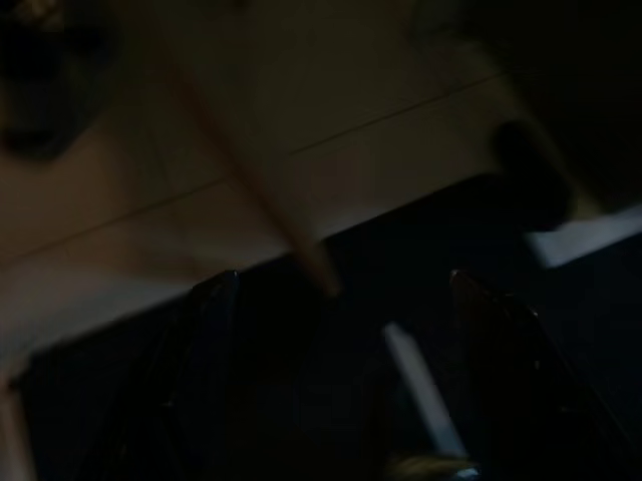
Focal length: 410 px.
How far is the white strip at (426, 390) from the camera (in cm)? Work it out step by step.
True size ≈ 4.0 cm
Opposite edges: (413, 397), (436, 386)
Apparent size = √((436 - 413)² + (397 - 386)²) = 25 px
Depth = focal length × true size / apparent size = 410 × 4.0 / 25 = 65.6 cm
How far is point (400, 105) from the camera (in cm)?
81.0
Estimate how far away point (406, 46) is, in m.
0.844
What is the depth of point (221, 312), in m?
0.093
